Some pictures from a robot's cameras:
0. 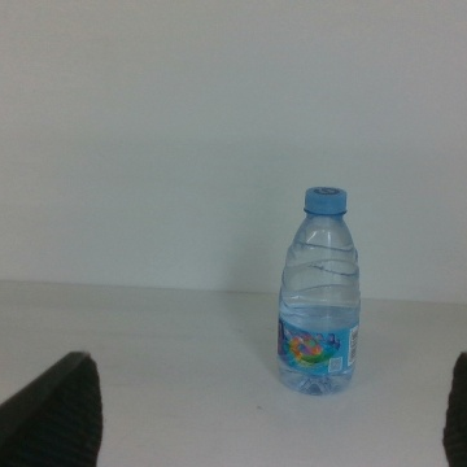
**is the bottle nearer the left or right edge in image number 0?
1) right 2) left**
1) right

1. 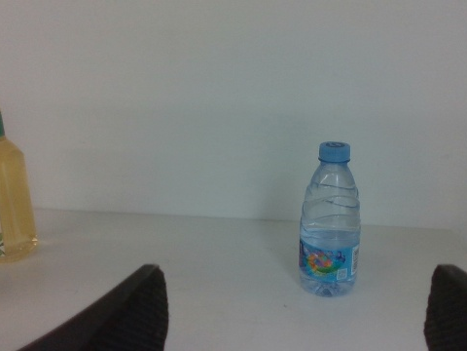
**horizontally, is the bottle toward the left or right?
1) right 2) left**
1) right

